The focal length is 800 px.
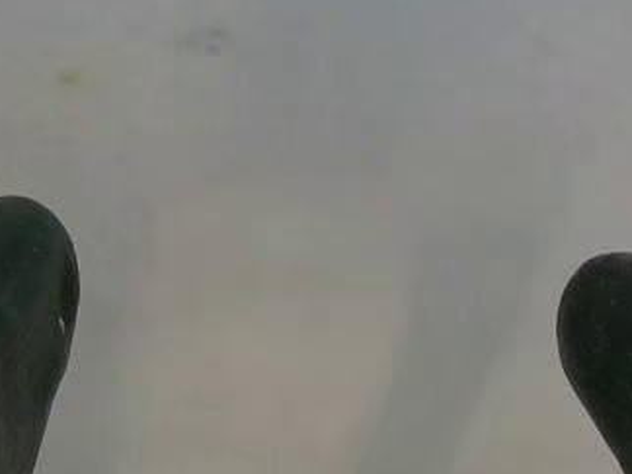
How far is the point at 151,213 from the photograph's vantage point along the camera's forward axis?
44.2 centimetres

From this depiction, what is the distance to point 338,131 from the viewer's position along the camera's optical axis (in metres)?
0.43

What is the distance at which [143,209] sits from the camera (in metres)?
0.44

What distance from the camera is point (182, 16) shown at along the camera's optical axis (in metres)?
0.37

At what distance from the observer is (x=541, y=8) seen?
400 millimetres

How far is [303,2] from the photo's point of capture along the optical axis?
0.38m

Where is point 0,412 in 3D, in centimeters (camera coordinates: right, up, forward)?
(-2.9, -1.6, 7.2)

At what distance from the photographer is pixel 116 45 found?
0.37 metres

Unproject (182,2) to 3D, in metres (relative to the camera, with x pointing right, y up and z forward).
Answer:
(-0.063, 0.109, 0.365)

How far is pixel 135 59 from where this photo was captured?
380 mm

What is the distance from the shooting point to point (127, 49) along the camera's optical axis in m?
0.38
